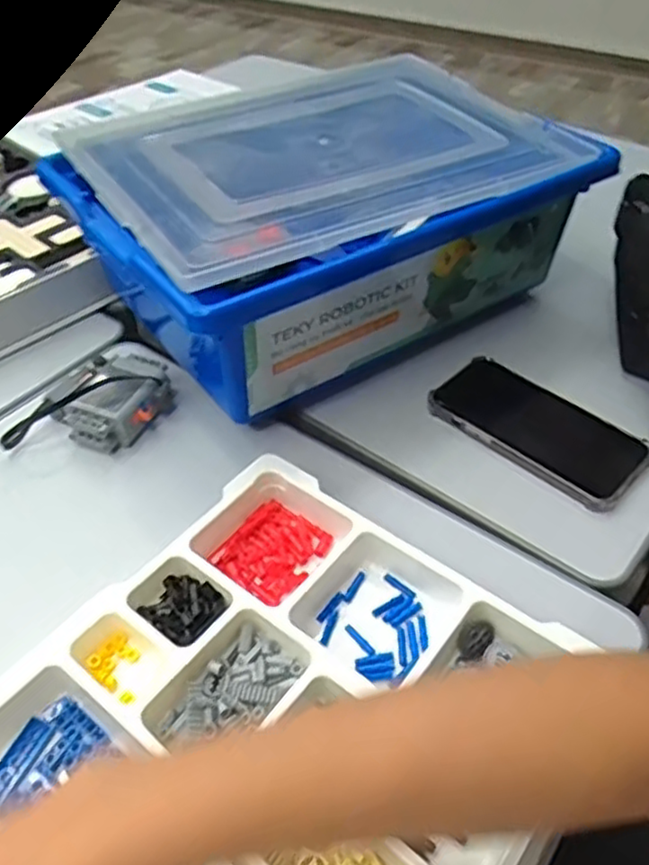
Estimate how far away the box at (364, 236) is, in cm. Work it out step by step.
Endpoints: (164, 350), (607, 143)
Real size ≈ 43.2 cm
Size in pixels = √((607 − 164)² + (350 − 143)²) = 489 px
Focal length ≈ 690 px
Depth = focal length × real size / size in pixels = 690 × 43.2 / 489 = 61.0 cm
